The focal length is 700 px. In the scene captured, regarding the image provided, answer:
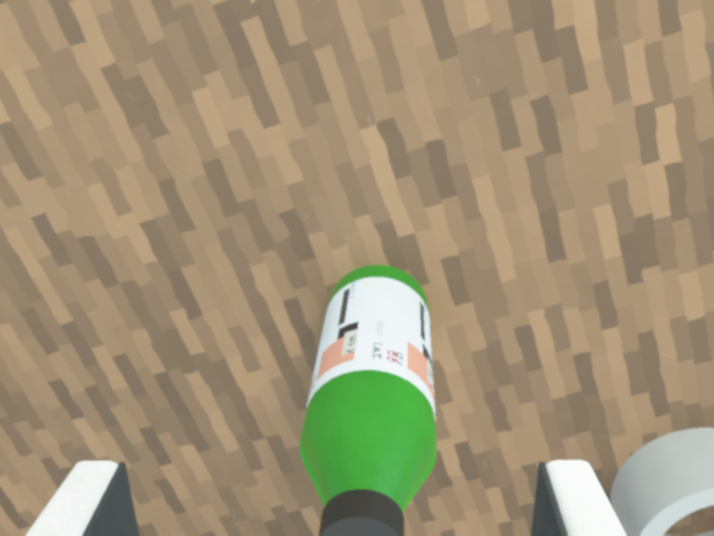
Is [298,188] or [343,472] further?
[298,188]

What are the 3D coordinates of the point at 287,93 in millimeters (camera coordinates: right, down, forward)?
(-34, -85, 338)

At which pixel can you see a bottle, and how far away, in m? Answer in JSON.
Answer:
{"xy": [370, 403], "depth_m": 0.269}

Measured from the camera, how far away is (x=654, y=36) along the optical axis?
316 millimetres

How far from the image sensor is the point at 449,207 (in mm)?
358

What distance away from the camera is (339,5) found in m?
0.319

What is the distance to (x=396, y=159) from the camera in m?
0.349

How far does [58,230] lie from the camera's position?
0.379m

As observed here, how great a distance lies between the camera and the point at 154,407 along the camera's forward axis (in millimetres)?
427

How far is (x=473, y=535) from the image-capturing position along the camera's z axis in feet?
1.501

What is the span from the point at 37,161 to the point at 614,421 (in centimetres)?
35.2

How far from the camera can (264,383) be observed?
41.4 cm

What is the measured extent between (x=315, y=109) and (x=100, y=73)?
0.105 meters

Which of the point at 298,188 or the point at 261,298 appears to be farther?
the point at 261,298

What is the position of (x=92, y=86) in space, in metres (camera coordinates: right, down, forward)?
(-0.129, -0.088, 0.343)

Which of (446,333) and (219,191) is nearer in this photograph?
(219,191)

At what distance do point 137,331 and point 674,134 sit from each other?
30.6cm

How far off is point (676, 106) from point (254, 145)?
20.6 cm
